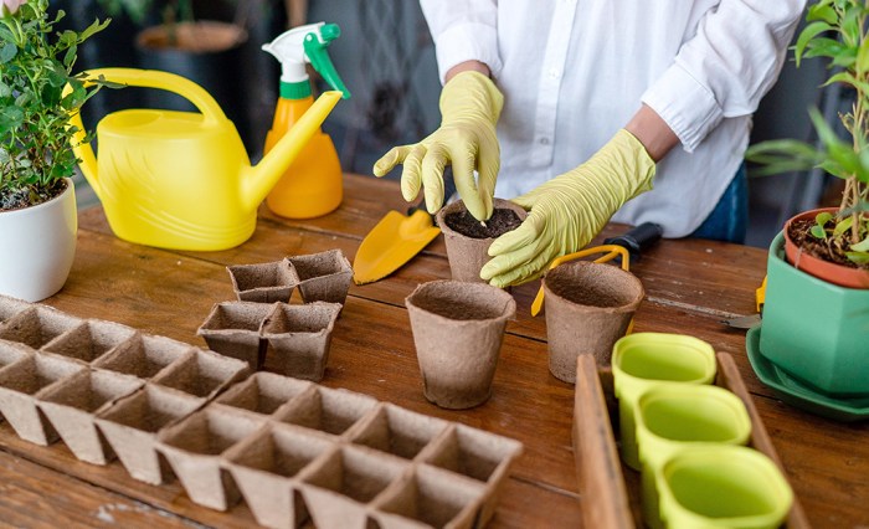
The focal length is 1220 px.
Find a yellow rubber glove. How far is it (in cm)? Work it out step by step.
Pixel: (570, 210)
Edge pixels: (486, 280), (644, 148)
Span in the image = sqrt((644 - 486)^2 + (280 - 148)^2) = 206 px
Actual span ≈ 19.8 cm
Depth = focal length * actual span / span in the image = 1220 * 19.8 / 206 = 117.3 cm
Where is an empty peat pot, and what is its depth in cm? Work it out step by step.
Pixel: (458, 339)
Edge pixels: (456, 409), (459, 281)
Span in the image = sqrt((459 - 456)^2 + (409 - 281)^2) = 128 px
Actual span ≈ 10.2 cm
Depth = focal length * actual span / span in the image = 1220 * 10.2 / 128 = 97.2 cm
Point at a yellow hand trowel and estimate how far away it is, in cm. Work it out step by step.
Pixel: (396, 240)
Edge pixels: (353, 280), (454, 185)
Span in the image = sqrt((454 - 353)^2 + (280 - 185)^2) = 139 px
Actual span ≈ 14.0 cm
Depth = focal length * actual span / span in the image = 1220 * 14.0 / 139 = 122.9 cm
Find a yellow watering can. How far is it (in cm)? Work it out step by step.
Pixel: (184, 168)
Edge pixels: (80, 163), (283, 170)
Span in the image = sqrt((283 - 80)^2 + (170 - 163)^2) = 203 px
Actual span ≈ 20.3 cm
Depth = focal length * actual span / span in the image = 1220 * 20.3 / 203 = 122.0 cm
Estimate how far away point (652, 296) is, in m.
1.146
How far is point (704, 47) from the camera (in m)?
1.244
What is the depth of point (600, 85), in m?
1.335
